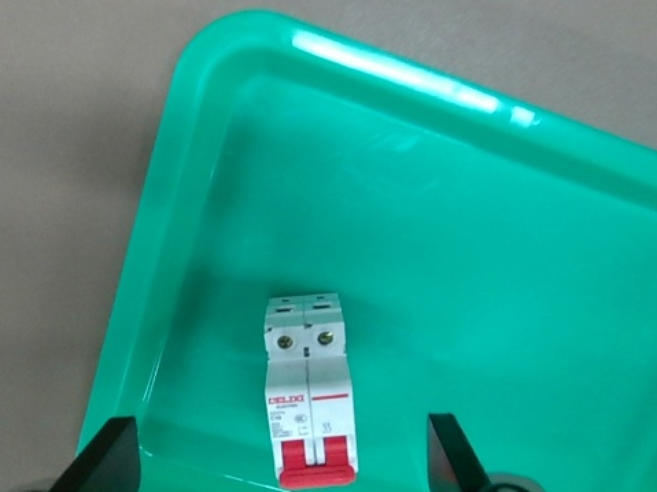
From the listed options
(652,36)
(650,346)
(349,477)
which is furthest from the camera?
(650,346)

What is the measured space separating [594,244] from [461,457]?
0.184 meters

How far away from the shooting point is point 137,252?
0.767 feet

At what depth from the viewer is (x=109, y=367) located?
24.8 centimetres

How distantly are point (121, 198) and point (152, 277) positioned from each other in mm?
46

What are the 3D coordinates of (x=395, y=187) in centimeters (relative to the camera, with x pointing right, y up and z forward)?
(3.2, 2.9, 25.7)

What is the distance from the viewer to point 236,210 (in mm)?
258

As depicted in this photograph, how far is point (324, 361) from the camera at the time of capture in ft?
0.762

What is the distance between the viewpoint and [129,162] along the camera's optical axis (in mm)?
250

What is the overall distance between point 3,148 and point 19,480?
187mm

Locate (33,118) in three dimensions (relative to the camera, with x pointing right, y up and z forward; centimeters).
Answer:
(-13.8, 6.0, 24.2)

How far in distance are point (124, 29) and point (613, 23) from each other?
0.223 meters

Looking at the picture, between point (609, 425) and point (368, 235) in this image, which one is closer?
point (368, 235)

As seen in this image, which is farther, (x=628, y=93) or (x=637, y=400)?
(x=637, y=400)

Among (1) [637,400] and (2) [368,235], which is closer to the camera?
(2) [368,235]

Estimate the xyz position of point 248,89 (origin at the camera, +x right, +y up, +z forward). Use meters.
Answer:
(-0.036, 0.072, 0.241)

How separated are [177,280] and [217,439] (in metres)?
0.095

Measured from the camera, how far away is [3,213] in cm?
25.3

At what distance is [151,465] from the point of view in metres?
0.288

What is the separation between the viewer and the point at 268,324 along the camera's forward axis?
239 millimetres

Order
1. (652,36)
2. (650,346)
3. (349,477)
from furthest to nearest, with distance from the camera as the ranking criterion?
1. (650,346)
2. (652,36)
3. (349,477)

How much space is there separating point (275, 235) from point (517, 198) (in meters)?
0.120

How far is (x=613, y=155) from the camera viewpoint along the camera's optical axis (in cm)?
23.0
